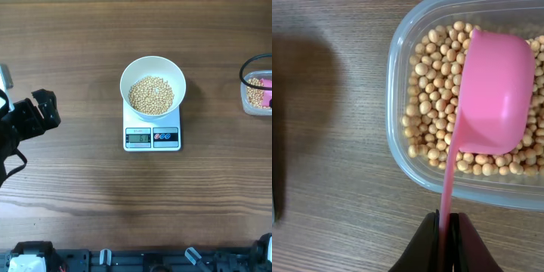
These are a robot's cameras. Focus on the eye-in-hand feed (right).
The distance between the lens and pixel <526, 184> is 13.3cm.
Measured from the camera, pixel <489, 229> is 20.2cm away.
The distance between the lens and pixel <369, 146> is 24.0cm.
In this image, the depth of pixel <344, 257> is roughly 25.9cm.
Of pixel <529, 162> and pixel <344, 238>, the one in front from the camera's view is pixel <529, 162>.
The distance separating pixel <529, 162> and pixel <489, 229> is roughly 8.5cm.
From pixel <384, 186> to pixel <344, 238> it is 7.2cm.
